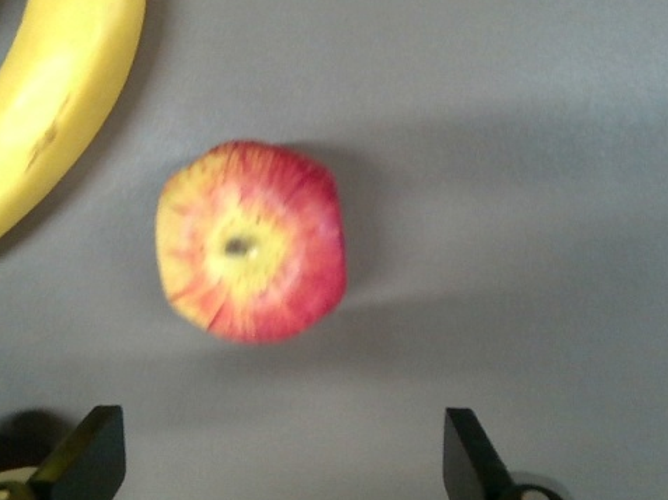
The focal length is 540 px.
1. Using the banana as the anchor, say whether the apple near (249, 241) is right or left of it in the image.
Right
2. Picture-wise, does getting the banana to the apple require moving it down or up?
Down
